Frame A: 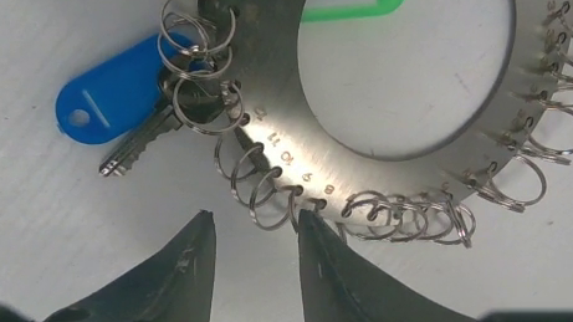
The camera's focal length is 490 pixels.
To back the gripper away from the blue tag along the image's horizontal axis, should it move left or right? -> Right
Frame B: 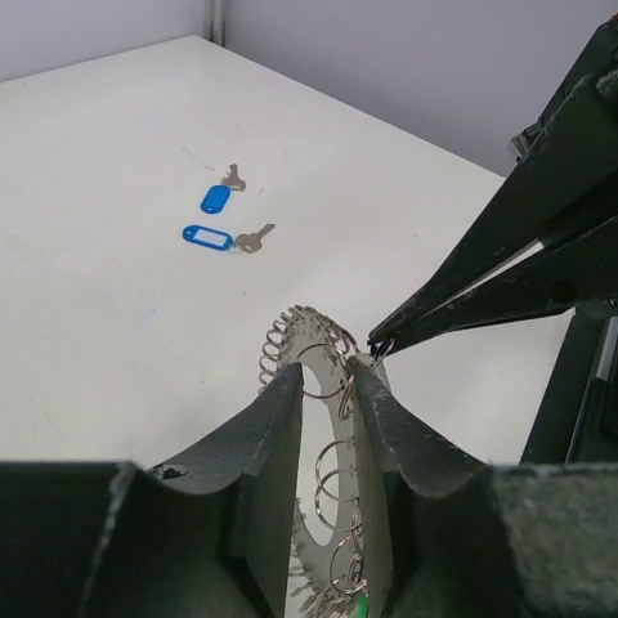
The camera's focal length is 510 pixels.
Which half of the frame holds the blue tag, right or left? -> Left
